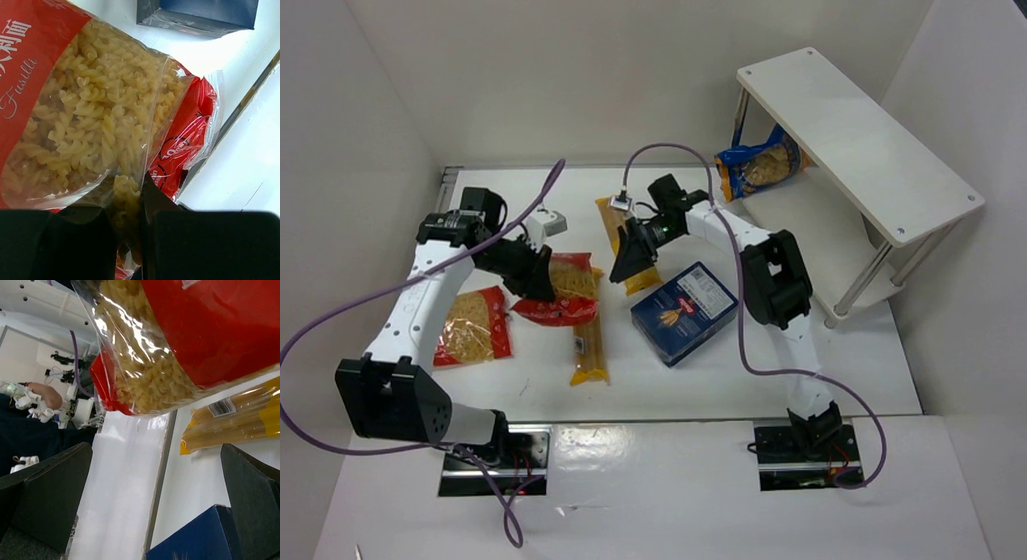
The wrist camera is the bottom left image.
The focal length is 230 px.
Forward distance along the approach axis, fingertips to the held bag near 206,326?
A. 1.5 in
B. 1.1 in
A
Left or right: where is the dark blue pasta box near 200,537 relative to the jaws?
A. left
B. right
B
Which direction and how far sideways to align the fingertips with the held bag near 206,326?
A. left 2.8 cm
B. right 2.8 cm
B
